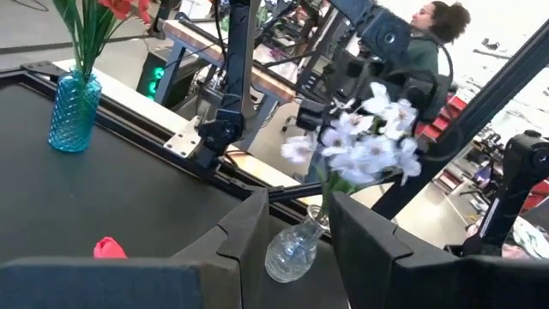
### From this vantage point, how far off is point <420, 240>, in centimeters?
6.7 centimeters

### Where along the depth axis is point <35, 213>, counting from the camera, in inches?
13.3 inches

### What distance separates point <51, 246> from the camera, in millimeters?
318 millimeters

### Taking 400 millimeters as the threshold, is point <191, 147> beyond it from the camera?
yes

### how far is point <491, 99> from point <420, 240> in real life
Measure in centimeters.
48.2 centimeters

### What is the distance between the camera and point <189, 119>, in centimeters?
197.5 centimeters

